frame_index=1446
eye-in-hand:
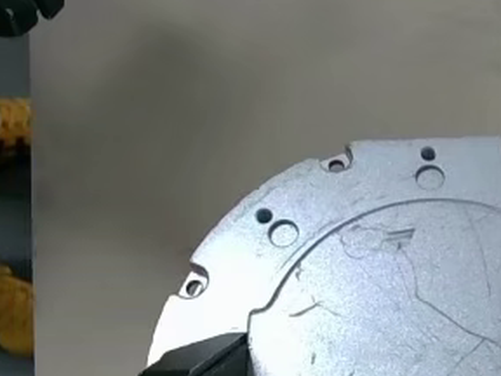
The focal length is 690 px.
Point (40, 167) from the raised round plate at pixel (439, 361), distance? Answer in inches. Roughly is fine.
4 inches.
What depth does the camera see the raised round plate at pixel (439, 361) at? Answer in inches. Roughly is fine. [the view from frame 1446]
4 inches.
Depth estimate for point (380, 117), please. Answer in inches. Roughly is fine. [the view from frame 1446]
6 inches.
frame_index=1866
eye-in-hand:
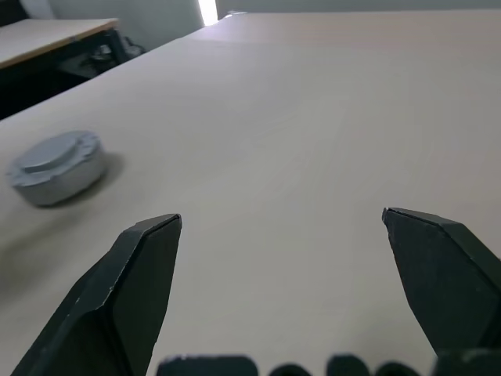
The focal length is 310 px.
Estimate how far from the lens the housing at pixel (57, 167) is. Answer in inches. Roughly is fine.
12 inches.
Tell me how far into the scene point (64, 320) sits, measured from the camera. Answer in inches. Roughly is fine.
2 inches.
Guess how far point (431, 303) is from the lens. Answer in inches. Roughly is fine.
3 inches.
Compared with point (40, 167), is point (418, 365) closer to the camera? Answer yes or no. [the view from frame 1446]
Yes.
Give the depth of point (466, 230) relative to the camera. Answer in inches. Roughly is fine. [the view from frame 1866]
3 inches.
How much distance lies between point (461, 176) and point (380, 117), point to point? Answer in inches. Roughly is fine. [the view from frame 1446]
2 inches.
